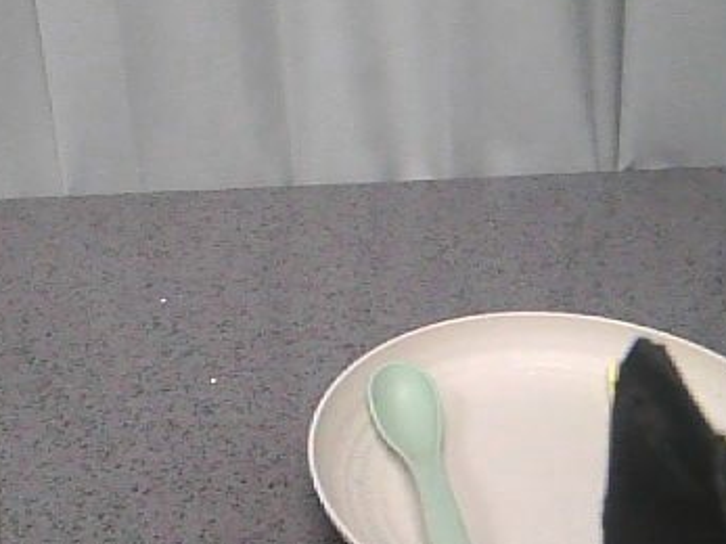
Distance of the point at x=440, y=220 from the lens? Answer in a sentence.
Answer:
The point at x=440, y=220 lies at roughly 74.9 cm from the camera.
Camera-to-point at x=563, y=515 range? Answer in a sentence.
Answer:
The range from the camera to the point at x=563, y=515 is 46.7 cm.
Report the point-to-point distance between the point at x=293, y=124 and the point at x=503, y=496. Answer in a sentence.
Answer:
distance from the point at x=293, y=124 to the point at x=503, y=496 is roughly 40.0 cm
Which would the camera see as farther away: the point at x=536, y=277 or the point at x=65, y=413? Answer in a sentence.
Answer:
Comparing the point at x=65, y=413 and the point at x=536, y=277, the more distant object is the point at x=536, y=277.
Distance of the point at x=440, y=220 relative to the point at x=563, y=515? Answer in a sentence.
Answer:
distance from the point at x=563, y=515 to the point at x=440, y=220 is roughly 31.9 cm
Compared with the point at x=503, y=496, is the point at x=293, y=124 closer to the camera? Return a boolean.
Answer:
false
